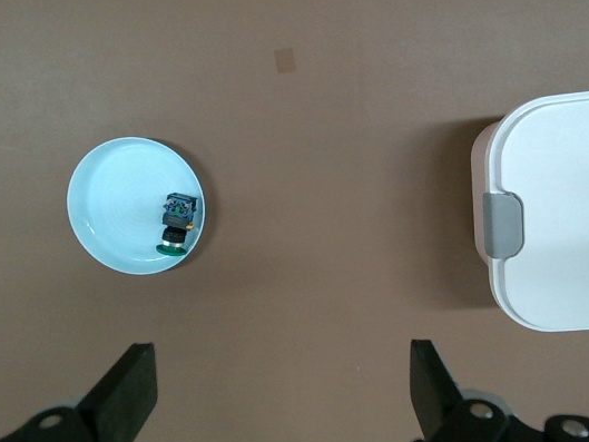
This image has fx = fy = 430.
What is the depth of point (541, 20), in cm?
53.6
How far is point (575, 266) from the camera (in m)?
0.421
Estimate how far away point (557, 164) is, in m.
0.408
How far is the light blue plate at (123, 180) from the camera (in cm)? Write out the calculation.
Physical span ≈ 18.4 cm
Edges: (106, 265), (165, 145)
Span in the image = √((165 − 106)² + (265 − 145)²) = 134 px
Distance = focal length × physical span / span in the image = 430 × 18.4 / 134 = 59.0 cm
